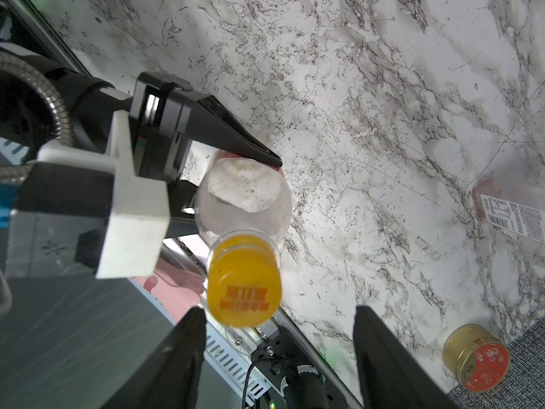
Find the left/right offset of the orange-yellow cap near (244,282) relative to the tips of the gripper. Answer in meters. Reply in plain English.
Laterally, the orange-yellow cap near (244,282) lies away from the gripper tips by 0.017 meters left.
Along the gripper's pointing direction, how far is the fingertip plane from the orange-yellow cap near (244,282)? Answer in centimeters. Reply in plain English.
To be level with the orange-yellow cap near (244,282), the gripper must still advance 0.9 centimeters.
